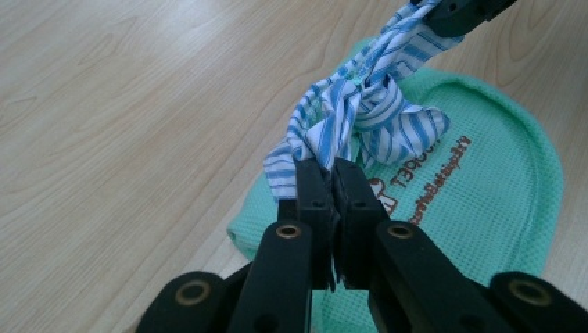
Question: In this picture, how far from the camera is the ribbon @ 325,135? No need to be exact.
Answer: 9cm.

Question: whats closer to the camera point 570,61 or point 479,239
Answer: Point 479,239.

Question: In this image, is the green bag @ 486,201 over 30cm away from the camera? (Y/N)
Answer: N.

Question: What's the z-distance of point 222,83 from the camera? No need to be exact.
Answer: 22cm.

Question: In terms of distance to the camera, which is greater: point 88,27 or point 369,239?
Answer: Point 88,27.

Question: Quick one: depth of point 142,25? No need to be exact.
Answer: 25cm.

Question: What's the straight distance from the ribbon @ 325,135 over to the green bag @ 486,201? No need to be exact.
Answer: 14cm.

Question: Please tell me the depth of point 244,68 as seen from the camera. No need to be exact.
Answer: 22cm.

